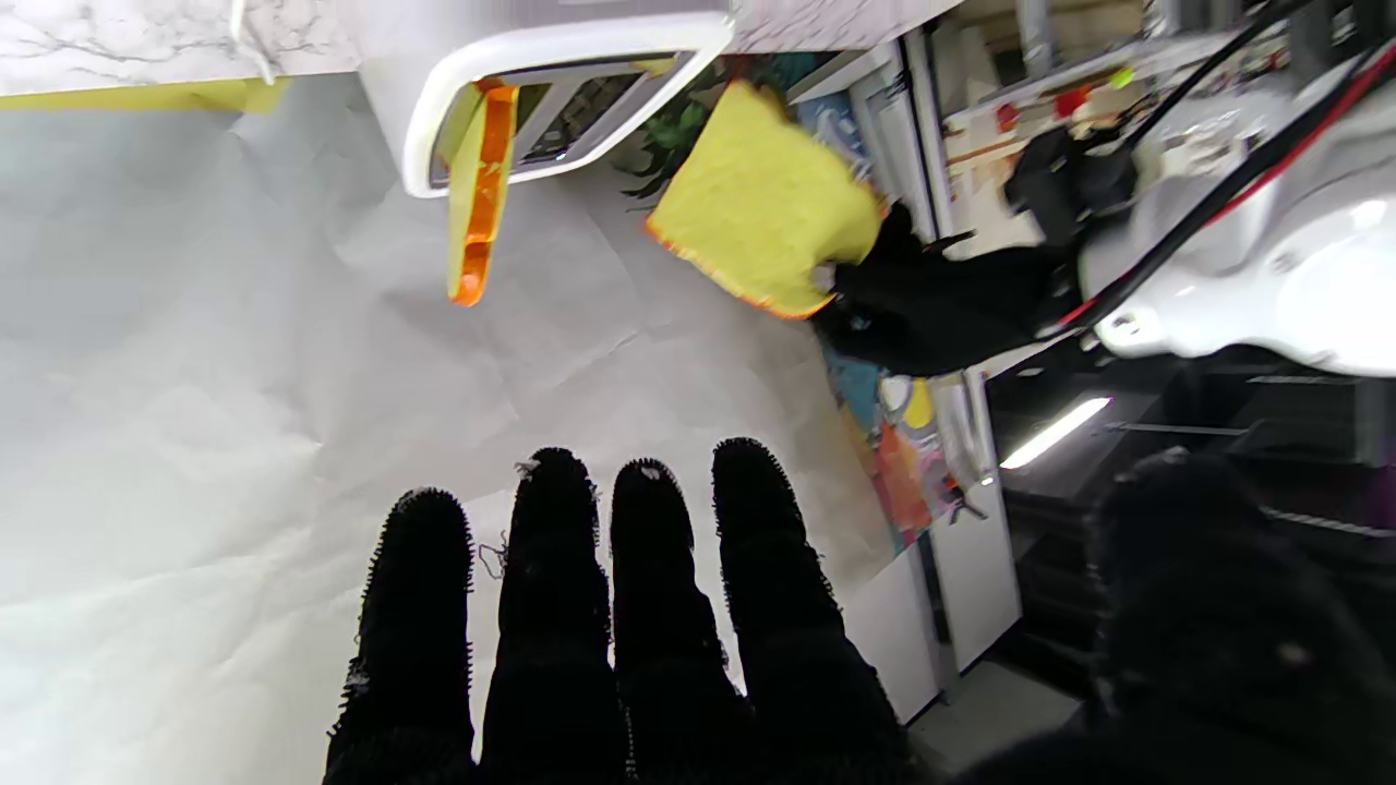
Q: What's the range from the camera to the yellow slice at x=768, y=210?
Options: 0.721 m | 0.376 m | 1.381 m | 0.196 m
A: 0.376 m
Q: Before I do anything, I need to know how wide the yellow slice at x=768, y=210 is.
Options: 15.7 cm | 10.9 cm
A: 10.9 cm
